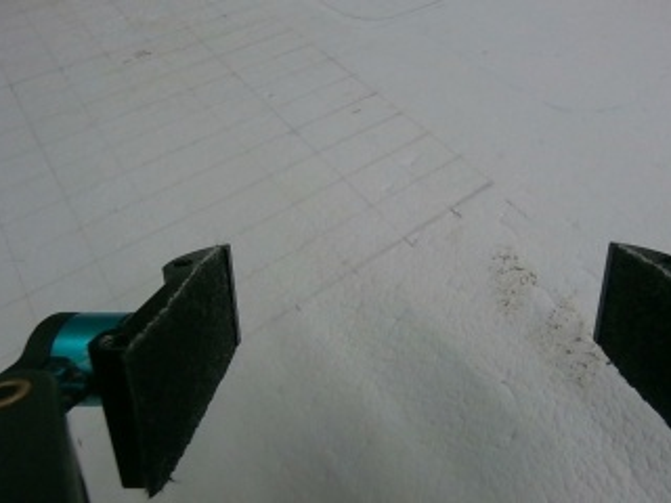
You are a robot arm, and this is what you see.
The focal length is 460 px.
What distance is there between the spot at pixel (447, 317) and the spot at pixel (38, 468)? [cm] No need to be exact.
The distance is about 12 centimetres.
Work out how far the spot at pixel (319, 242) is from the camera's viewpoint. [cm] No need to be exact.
Roughly 17 centimetres.
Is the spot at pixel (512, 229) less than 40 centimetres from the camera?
yes
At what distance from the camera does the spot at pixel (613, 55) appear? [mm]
The camera is 238 millimetres from the spot at pixel (613, 55).
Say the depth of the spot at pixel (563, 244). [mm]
Maybe 164 millimetres.
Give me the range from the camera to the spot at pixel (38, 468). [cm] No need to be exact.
Depth: 5 centimetres.
